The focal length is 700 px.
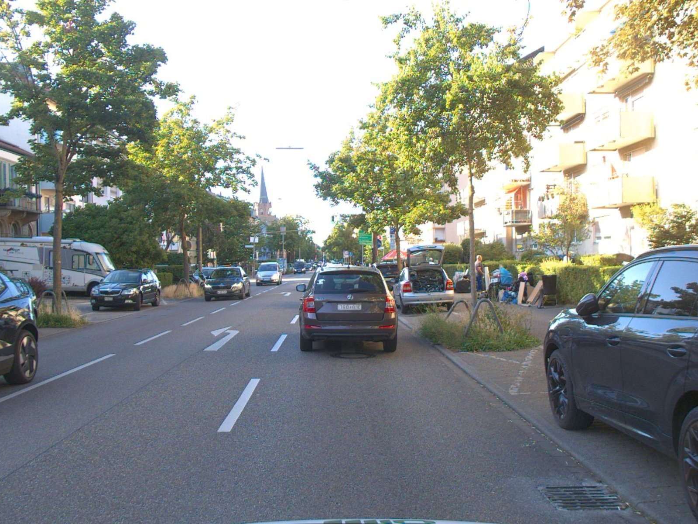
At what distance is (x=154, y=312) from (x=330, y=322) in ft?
49.5

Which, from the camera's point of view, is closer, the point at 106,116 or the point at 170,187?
the point at 106,116

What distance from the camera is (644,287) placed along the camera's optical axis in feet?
17.0

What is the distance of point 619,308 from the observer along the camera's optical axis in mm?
5566

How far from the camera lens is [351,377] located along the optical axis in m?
9.64

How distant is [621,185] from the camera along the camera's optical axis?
31017 millimetres

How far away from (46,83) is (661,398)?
16.3 m

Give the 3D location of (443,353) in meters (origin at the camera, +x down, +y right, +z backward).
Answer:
(1.53, 1.65, -12.43)

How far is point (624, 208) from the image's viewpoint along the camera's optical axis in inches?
1363

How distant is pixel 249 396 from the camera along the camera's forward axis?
814 cm

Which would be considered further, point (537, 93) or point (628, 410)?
point (537, 93)

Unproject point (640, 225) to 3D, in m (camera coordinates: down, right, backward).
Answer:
(-1.13, 9.40, -22.79)

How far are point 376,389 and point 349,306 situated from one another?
2761mm

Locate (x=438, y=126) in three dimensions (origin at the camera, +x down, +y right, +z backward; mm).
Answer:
(-2571, 1779, -14073)

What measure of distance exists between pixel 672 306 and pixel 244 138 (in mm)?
31908

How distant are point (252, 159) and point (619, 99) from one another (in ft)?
60.5

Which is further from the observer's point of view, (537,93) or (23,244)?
(23,244)

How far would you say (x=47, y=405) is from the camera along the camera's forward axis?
25.9 feet

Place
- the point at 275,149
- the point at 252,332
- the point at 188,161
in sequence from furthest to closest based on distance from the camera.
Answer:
the point at 275,149
the point at 188,161
the point at 252,332

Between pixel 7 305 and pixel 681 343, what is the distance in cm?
800

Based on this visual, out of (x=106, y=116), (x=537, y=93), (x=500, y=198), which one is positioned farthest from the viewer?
(x=500, y=198)

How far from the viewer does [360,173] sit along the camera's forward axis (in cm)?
2774

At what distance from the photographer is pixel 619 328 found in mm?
5335
